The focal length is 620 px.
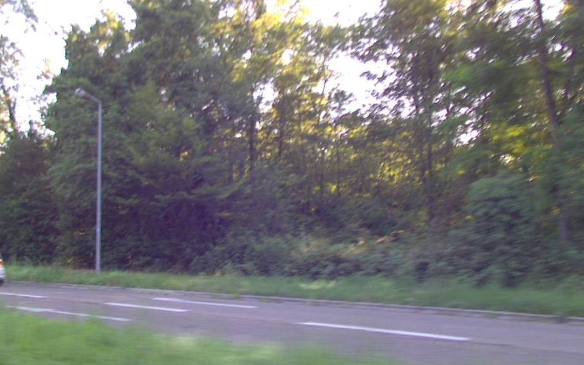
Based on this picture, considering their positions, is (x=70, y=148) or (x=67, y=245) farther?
(x=67, y=245)

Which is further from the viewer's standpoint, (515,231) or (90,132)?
(90,132)

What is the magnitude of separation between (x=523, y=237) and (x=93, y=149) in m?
17.7

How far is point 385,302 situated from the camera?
15.1 metres

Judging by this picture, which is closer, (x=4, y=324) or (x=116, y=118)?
(x=4, y=324)

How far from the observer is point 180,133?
25.5 metres

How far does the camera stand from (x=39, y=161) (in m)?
35.8

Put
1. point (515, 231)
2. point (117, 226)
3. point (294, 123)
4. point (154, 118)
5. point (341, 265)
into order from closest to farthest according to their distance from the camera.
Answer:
1. point (515, 231)
2. point (341, 265)
3. point (154, 118)
4. point (117, 226)
5. point (294, 123)

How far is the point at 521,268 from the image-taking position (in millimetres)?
18270

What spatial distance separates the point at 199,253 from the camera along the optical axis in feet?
90.8

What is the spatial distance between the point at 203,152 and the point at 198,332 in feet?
53.3

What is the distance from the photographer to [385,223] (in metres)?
32.6

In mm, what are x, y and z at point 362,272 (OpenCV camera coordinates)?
(2441, 3067, 21724)

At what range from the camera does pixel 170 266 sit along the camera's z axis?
28024 millimetres

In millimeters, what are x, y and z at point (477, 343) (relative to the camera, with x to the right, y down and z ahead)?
(2754, 2333, 9331)

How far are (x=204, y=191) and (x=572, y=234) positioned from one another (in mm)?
14479

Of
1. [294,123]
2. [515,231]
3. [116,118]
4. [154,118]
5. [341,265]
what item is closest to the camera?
[515,231]

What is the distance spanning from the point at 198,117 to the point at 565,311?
63.0 ft

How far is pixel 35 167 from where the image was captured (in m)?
35.7

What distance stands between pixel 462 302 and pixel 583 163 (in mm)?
9156

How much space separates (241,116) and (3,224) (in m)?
18.3

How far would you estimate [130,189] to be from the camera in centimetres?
2617

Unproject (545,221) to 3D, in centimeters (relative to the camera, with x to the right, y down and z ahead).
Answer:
(813, 125, 2071)
